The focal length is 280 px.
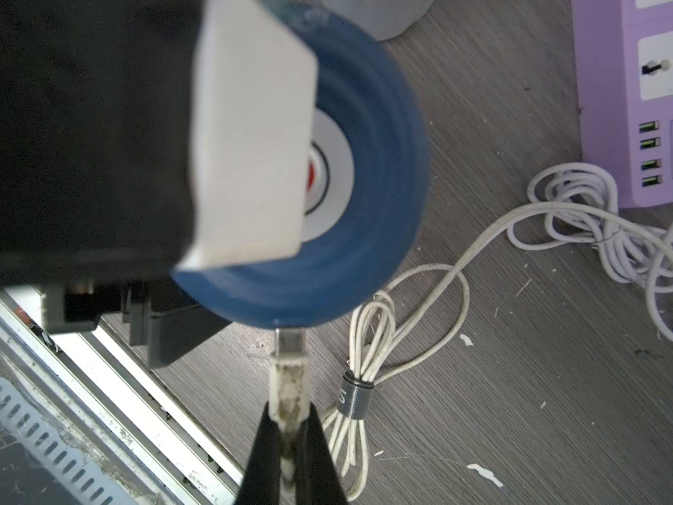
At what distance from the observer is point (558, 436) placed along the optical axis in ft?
0.825

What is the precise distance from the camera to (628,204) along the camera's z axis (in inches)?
8.36

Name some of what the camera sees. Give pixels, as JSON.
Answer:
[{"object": "held navy grinder", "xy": [371, 196]}, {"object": "cable plug", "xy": [289, 371]}]

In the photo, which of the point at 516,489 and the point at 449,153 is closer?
the point at 449,153

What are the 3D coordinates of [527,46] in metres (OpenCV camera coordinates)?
(0.131, -0.134, 0.220)

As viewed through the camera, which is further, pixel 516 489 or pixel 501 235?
pixel 516 489

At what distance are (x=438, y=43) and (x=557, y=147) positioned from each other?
0.110 meters

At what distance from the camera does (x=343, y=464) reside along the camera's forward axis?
239 mm

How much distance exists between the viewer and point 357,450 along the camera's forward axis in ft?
0.777

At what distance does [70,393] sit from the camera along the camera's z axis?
0.213m

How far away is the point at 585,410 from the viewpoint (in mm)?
251

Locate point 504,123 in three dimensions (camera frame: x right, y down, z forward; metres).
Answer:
(0.119, -0.087, 0.224)

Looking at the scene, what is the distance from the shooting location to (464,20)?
0.701 feet

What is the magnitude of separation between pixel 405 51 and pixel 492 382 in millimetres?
243

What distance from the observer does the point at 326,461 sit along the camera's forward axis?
0.219 feet

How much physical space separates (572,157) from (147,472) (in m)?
0.413

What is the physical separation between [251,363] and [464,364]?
17.0cm
